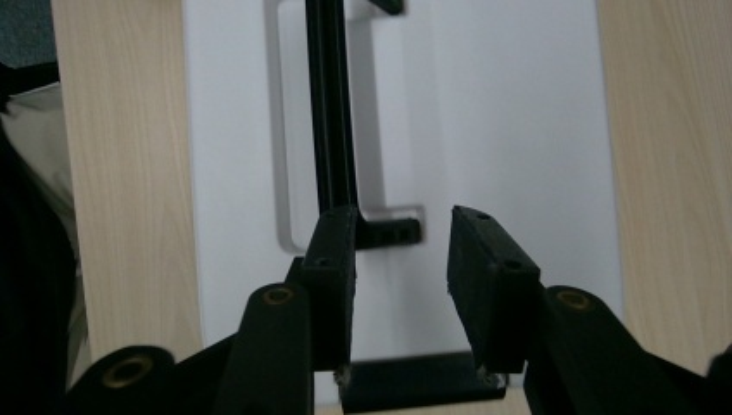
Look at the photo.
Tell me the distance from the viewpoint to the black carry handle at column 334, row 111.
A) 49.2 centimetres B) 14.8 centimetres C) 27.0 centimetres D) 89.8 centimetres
B
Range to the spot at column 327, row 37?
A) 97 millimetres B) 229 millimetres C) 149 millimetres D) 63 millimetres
C
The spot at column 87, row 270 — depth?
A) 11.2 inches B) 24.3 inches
A
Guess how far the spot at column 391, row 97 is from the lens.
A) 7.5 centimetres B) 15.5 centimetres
B
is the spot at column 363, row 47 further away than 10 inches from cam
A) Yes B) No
B
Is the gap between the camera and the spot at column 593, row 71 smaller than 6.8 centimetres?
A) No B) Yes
A
